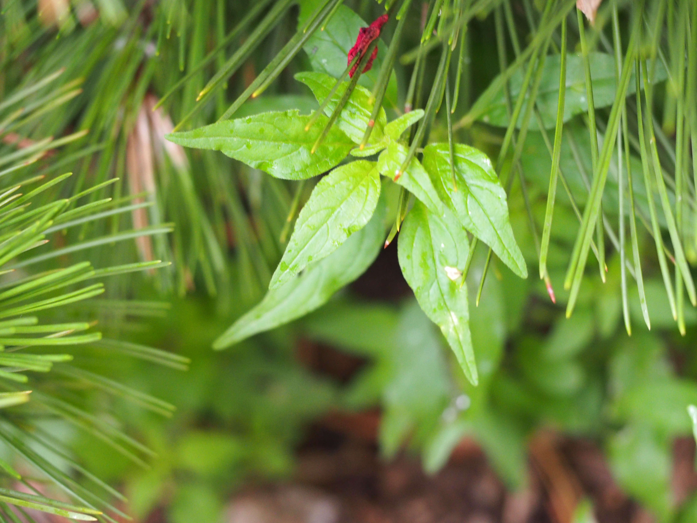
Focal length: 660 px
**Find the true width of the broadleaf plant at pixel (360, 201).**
4.8 in

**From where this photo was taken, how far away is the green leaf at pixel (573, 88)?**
9.6 in

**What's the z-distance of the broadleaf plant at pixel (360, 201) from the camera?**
8.3 in

